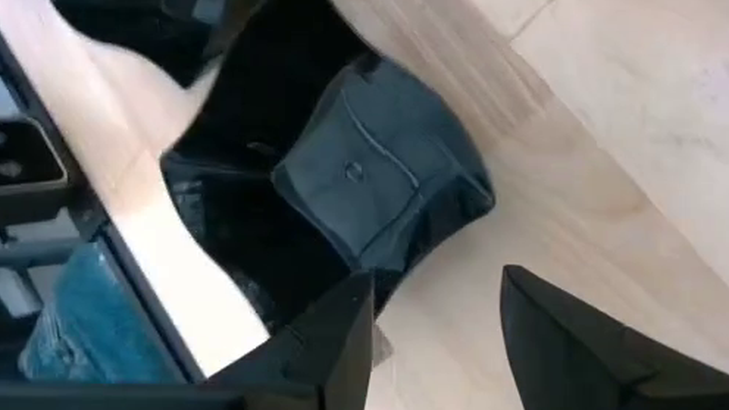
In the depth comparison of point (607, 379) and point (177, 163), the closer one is point (607, 379).
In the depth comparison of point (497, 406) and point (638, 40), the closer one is point (638, 40).
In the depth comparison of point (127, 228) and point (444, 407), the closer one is point (444, 407).
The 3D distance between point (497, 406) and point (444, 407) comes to 18 millimeters.
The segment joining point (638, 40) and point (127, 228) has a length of 219 millimeters.
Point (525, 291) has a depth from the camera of 87 millimeters.
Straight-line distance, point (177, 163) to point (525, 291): 113 millimeters.
